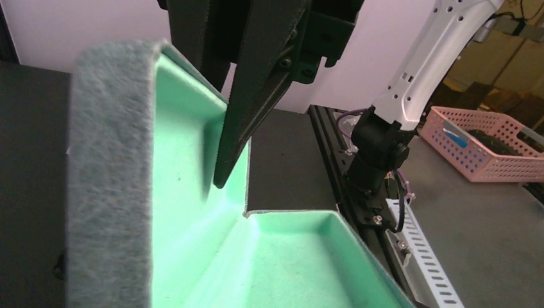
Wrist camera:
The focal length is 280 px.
(1) In this image, which is closer: point (505, 283) or point (441, 197)?
Solution: Point (505, 283)
(2) What depth does the camera see point (399, 29) at?
Solution: 664 mm
(3) Find the difference in distance from the camera, point (70, 46) versus point (45, 179).
Solution: 246 mm
(4) Estimate depth: point (28, 208).
Solution: 340 mm
(5) From where this photo was taken, how far away is point (439, 290)?
Solution: 377 mm
